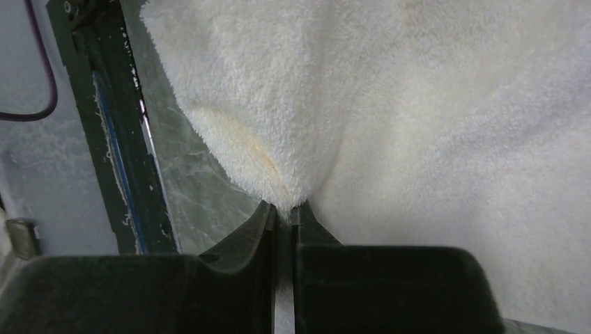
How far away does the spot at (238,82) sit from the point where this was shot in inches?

Around 4.1 inches.

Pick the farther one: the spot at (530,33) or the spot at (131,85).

The spot at (131,85).

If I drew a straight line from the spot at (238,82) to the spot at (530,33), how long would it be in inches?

Around 3.9 inches.

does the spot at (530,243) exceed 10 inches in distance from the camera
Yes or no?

No.

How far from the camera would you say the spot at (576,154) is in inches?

Around 4.0 inches.

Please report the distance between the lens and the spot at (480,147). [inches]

Around 4.4 inches.

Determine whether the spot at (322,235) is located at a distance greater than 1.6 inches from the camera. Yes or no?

Yes.

